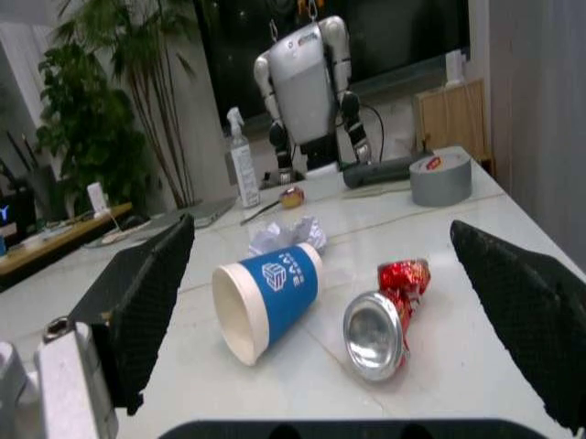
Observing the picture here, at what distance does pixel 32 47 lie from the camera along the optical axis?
8.789ft

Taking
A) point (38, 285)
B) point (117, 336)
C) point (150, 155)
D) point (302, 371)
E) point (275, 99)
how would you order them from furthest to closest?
point (150, 155) > point (275, 99) > point (38, 285) > point (302, 371) > point (117, 336)

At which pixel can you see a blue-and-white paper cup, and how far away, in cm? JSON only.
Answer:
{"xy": [265, 297], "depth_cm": 30.4}

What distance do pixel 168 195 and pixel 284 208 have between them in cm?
275.7

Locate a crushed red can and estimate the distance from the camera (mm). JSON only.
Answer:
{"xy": [385, 319], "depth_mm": 245}

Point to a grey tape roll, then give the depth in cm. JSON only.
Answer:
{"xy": [440, 175], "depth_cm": 49.9}

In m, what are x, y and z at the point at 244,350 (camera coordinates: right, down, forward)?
(-0.055, 0.112, 0.337)

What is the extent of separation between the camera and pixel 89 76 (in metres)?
2.32

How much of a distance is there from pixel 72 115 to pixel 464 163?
10.303 ft

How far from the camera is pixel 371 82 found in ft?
7.19

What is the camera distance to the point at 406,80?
2.13m

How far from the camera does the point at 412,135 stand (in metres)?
2.27

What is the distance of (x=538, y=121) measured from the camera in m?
1.31

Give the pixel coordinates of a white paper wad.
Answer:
[284,236]

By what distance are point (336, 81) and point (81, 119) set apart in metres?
2.62

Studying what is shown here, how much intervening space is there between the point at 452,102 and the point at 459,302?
77.25 inches

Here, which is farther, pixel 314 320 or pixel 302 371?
pixel 314 320

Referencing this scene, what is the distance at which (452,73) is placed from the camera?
6.501 ft

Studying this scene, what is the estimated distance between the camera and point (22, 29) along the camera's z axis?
2629mm

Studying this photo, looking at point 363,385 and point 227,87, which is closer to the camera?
point 363,385

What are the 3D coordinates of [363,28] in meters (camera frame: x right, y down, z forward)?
(0.514, -1.019, 2.107)
